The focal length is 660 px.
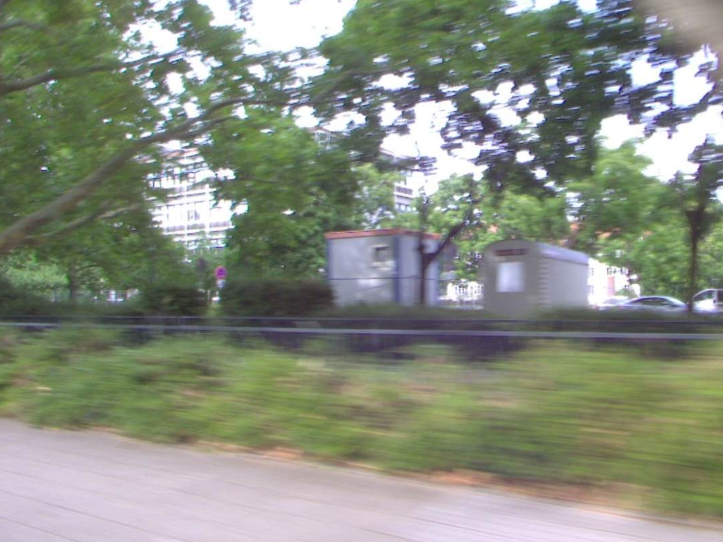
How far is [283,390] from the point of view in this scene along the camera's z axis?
602cm

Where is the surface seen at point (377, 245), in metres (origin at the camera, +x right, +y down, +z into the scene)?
(0.58, -0.79, 21.84)

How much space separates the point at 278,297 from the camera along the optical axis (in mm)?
16186

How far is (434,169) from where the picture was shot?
19.4 metres

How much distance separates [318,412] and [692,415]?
3010 mm

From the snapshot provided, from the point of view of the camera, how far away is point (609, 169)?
23608 millimetres

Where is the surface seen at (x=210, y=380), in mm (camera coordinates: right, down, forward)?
(-1586, 1144, 7419)

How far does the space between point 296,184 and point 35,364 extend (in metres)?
10.8

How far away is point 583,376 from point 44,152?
18358mm

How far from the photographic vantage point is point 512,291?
18818 mm

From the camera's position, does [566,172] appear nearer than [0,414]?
No

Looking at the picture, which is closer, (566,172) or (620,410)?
(620,410)

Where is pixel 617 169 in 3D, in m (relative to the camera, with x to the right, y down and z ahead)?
(9.26, -3.57, 23.12)

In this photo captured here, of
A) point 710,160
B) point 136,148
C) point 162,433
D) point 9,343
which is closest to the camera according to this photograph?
point 162,433

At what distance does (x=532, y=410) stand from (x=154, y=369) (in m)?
4.64

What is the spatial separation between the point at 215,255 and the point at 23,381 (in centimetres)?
3508

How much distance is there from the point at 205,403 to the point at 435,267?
55.0 ft

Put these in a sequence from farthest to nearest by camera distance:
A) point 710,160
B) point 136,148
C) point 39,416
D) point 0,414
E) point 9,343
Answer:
point 710,160, point 136,148, point 9,343, point 0,414, point 39,416

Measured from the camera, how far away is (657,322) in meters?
11.0

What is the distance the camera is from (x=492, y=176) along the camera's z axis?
69.4 feet

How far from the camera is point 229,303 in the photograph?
1776 cm

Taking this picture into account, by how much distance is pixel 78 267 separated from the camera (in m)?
26.3

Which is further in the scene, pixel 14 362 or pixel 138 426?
pixel 14 362
